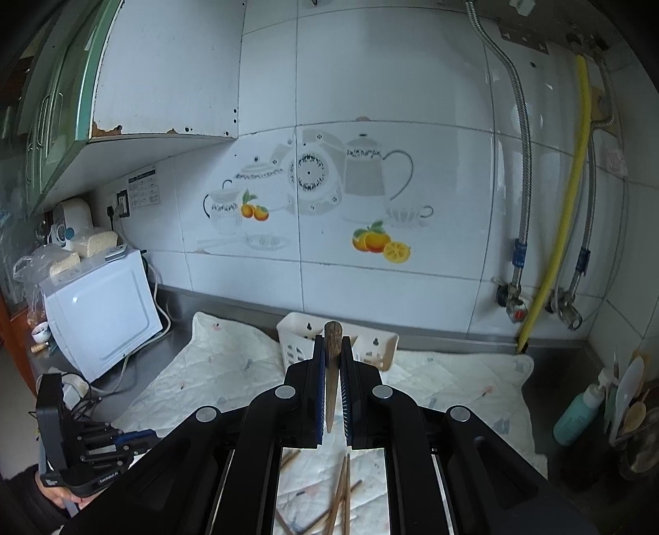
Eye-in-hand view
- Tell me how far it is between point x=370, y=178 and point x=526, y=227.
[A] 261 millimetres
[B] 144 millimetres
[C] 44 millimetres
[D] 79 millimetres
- [A]
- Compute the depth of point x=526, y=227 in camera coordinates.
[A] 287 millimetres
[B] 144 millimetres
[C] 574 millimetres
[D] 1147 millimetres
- [A]
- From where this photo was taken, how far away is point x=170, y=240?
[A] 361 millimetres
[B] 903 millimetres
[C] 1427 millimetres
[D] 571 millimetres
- [D]
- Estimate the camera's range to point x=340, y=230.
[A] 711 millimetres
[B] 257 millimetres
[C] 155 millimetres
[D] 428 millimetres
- [D]
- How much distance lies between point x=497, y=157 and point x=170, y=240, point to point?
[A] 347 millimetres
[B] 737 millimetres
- [B]
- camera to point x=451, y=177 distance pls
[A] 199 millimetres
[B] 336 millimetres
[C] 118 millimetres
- [B]
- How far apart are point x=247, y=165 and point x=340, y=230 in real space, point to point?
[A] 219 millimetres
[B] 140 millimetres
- [A]
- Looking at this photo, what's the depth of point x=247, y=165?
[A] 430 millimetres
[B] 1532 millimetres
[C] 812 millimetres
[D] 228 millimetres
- [A]
